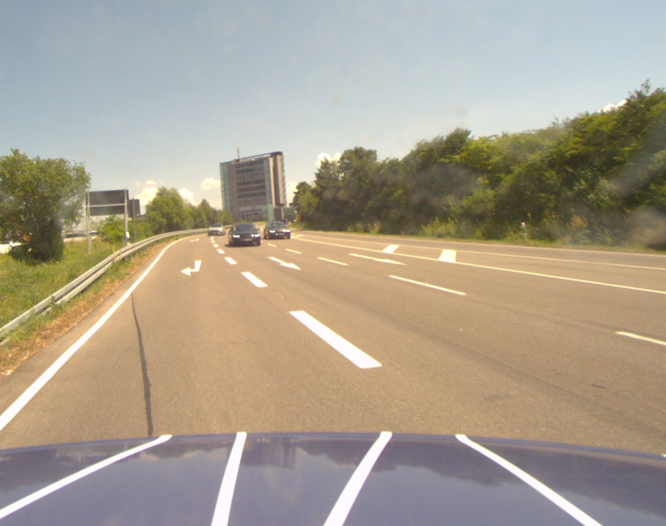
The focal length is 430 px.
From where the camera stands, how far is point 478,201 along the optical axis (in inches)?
1158

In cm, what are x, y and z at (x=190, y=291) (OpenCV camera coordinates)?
(-359, 71, 1022)

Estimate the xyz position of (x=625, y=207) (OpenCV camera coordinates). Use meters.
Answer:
(12.23, -2.57, 21.57)

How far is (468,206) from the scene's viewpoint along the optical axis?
101 ft

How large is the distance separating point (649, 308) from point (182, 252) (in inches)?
788

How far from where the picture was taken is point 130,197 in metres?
20.4

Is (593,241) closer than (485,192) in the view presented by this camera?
Yes

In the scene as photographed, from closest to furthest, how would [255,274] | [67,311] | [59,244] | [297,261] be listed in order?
1. [67,311]
2. [255,274]
3. [297,261]
4. [59,244]

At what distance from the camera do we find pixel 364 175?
1935 inches

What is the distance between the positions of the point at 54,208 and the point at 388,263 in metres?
22.2

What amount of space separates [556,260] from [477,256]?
103 inches

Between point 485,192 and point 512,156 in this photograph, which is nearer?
point 485,192

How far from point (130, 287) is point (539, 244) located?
20.0 metres

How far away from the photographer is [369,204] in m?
48.5

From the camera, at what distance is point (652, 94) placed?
912 inches

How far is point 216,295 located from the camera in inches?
380

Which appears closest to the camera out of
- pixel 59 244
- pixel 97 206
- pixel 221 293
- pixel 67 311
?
pixel 67 311

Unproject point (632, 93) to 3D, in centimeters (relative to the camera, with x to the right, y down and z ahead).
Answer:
(1397, -831, 2346)

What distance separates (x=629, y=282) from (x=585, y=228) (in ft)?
38.9

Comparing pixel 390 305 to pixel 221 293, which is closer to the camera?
pixel 390 305

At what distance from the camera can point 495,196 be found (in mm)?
30182

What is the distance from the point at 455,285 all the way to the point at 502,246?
13.6 meters

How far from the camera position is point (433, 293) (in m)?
9.97
